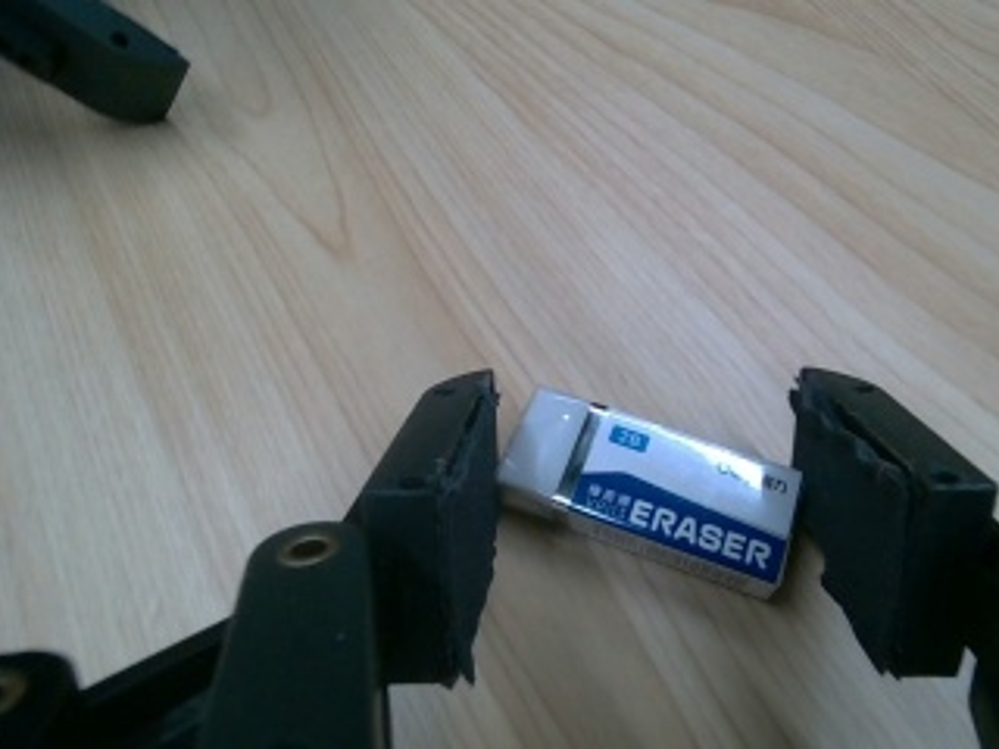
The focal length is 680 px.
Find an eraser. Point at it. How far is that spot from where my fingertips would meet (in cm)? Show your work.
Where the fingertips would meet: pixel (645, 426), depth ≈ 11.2 cm
Eraser: pixel (654, 488), depth ≈ 8.3 cm
Forward = object depth - fingertip depth = 8.3 - 11.2 = -2.9 cm
Right of the fingertips ≈ -0.1 cm
Down from the fingertips ≈ 0.5 cm
Distance = √(forward² + right² + down²) = √((-2.9)² + (-0.1)² + 0.5²) = 2.9 cm
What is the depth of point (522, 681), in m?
0.096
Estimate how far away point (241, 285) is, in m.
0.132
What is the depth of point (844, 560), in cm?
7.8
